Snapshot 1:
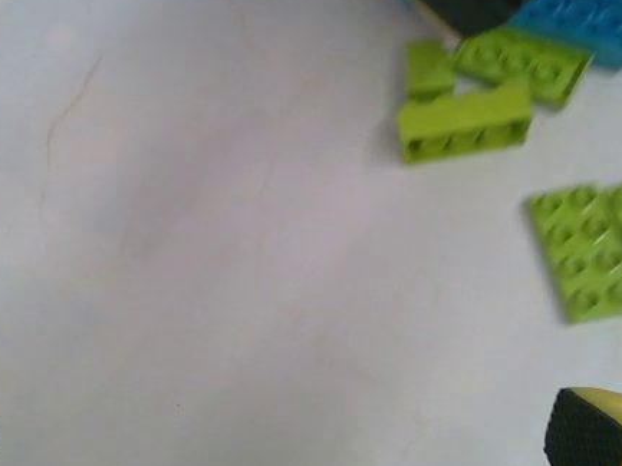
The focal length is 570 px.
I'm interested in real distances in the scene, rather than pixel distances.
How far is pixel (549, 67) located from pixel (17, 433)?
Close to 35.7cm.
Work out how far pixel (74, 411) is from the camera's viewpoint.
Approximately 30.8cm.
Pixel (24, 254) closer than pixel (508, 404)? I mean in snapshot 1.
no
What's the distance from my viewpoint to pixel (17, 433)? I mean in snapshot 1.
It's roughly 31.0cm from the lens.
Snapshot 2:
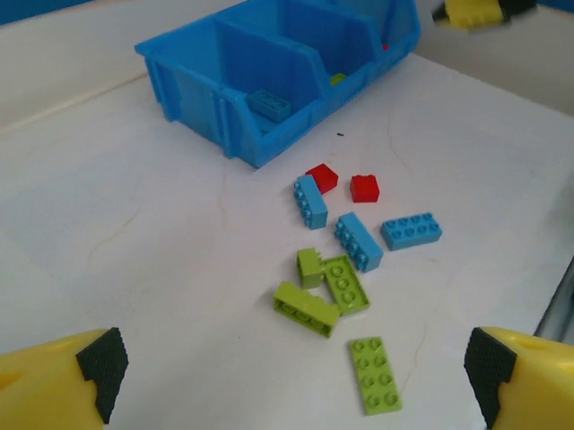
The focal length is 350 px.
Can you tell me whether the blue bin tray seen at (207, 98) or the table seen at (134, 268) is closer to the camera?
The table, I think.
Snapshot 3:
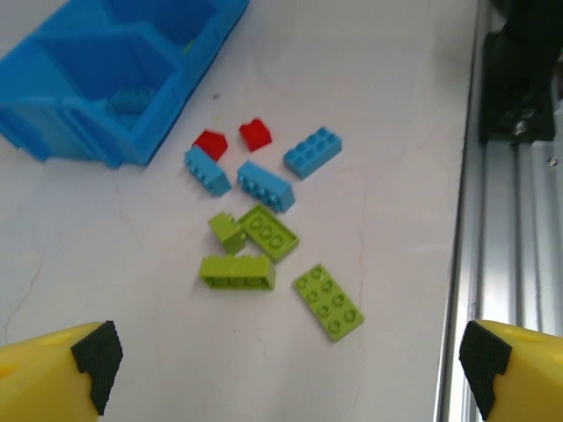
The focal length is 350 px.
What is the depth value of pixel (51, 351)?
Pixel (51, 351) sits about 7.3cm away.
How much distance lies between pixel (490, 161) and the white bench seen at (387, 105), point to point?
Roughly 13.9cm.
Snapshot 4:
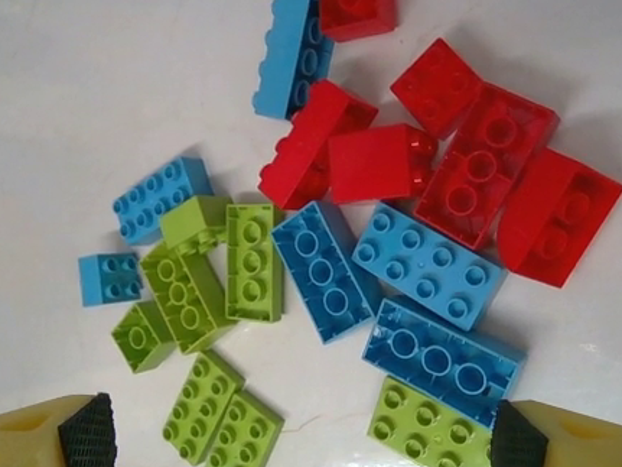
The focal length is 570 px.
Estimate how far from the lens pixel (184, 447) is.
About 33.7cm from the camera.
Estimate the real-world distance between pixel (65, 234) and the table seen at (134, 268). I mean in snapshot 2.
Roughly 10.7cm.
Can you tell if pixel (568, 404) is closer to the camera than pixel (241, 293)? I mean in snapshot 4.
yes
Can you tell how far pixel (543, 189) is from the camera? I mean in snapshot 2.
Around 48.2cm.
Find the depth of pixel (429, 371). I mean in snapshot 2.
Roughly 32.8cm from the viewpoint.
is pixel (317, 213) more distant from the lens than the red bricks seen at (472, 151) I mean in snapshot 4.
yes
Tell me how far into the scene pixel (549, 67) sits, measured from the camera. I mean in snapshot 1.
It's roughly 30.9cm from the lens.
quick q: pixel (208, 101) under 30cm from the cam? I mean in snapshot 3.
no
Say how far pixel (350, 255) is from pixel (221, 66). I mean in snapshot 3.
39.5cm or so.
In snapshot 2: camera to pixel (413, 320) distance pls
Its depth is about 35.9cm.
